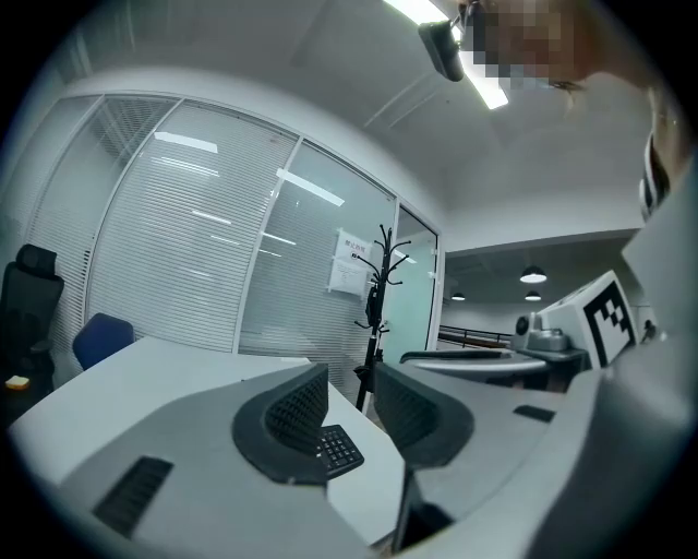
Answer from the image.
Find the depth of the surface at (248,250). Tell me briefly.
88 centimetres or so.
Which is at a greater distance from the camera, the surface at (361,403) or the surface at (390,156)? Answer in a sentence.
The more distant is the surface at (390,156).
Who is nearer to the camera, the surface at (470,295) or the surface at (363,239)? Answer in a sentence.
I'd say the surface at (363,239).
So how far is the surface at (361,403) from the surface at (248,250)? Tell me briefly.
approx 121 centimetres
Need depth of the surface at (382,204) from the camera. Answer in a sentence.
The depth is 149 centimetres.
In this image, is the surface at (301,316) over 250 centimetres away from the camera? (Y/N)
N
Please estimate how far the surface at (363,239) lies from the surface at (301,316). Tell me briefly.
Estimated: 78 centimetres.
